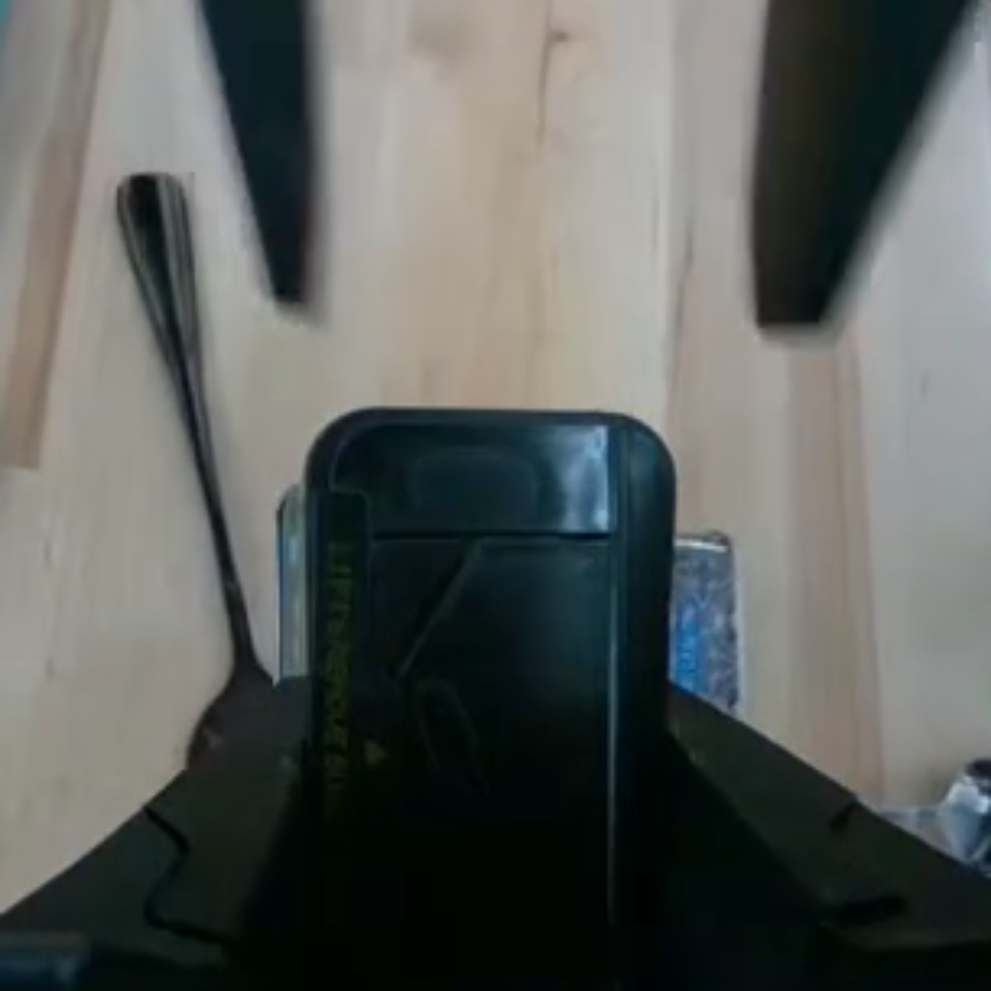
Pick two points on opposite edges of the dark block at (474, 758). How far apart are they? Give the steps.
True size: about 2.7 cm
Edges: (309, 756), (653, 761)
Apparent size = sqrt((653 - 309)^2 + (761 - 756)^2) = 344 px
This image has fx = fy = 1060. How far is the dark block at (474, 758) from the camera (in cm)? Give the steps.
Depth = focal length * true size / apparent size = 1060 * 2.7 / 344 = 8.3 cm
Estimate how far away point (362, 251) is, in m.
0.300
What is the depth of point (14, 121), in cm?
27.8
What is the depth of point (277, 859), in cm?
7.2
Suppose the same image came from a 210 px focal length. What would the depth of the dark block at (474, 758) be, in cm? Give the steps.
Depth = focal length * true size / apparent size = 210 * 2.7 / 344 = 1.6 cm
